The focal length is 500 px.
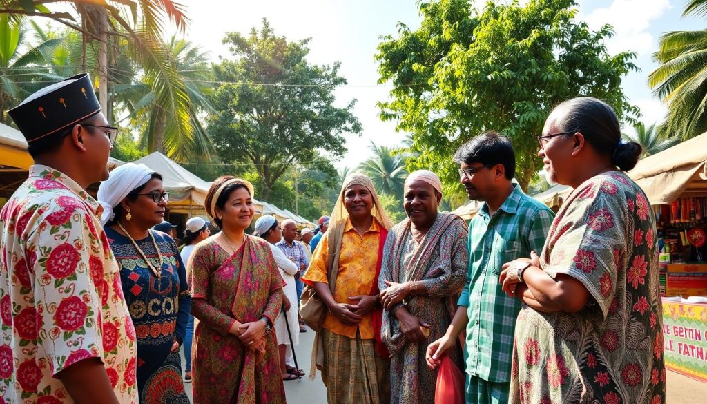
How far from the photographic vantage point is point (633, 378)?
67.4 inches

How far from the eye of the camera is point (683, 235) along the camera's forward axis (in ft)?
25.5

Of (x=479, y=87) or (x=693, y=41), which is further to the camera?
(x=693, y=41)

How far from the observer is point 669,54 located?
22.1 m

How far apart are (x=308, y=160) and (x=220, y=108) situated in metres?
5.23

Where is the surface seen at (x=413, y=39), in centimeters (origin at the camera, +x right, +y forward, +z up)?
(170, 1405, 458)

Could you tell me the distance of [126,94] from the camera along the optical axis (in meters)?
30.2

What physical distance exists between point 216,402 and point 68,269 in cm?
205

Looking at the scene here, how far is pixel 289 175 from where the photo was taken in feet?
161

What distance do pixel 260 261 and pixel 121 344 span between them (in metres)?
1.80

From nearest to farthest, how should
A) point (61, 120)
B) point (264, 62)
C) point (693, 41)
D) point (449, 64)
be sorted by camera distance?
point (61, 120), point (449, 64), point (693, 41), point (264, 62)

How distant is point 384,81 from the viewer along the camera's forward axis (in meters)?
14.8

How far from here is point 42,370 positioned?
1491 millimetres

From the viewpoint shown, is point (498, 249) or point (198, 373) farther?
point (198, 373)

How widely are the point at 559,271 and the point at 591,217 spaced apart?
0.70ft

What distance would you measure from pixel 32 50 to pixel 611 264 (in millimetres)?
32514

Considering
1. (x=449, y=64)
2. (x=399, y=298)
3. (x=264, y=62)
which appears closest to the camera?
(x=399, y=298)

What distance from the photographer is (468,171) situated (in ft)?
9.36

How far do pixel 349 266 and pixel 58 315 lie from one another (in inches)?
91.4

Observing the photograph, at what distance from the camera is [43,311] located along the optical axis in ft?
4.70

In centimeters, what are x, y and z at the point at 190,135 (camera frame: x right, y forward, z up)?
(-344, 1057, 142)

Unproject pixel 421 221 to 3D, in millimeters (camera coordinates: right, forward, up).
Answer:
(454, 3334, -129)

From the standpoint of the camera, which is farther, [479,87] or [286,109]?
[286,109]
